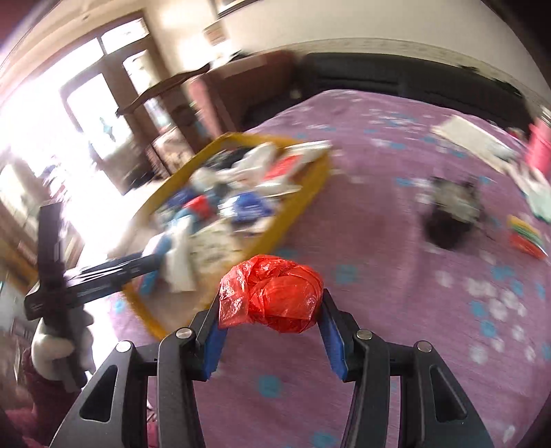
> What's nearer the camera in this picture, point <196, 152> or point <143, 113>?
Point <196, 152> is closest.
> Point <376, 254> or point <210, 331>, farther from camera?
Point <376, 254>, by depth.
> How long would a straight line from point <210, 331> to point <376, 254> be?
I'd say 18.4 cm.
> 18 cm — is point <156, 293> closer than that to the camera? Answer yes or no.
no
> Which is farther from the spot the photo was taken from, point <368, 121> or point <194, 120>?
Point <194, 120> lies farther out.
